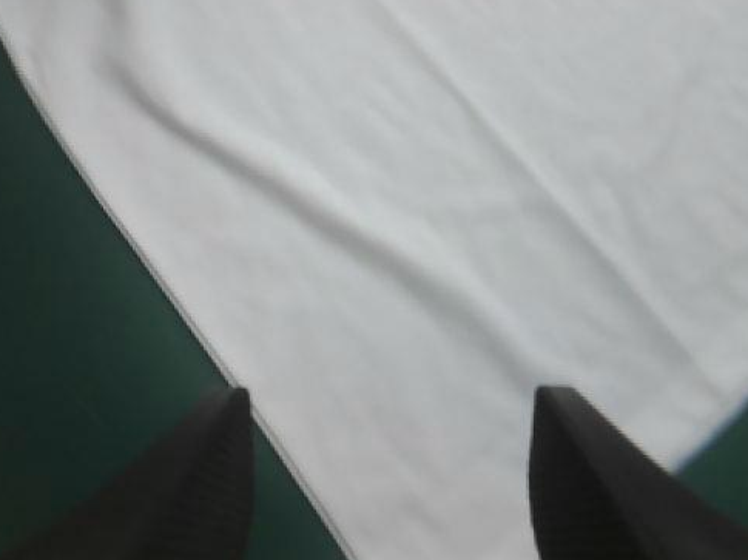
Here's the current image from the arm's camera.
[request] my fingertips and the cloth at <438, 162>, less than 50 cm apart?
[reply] yes
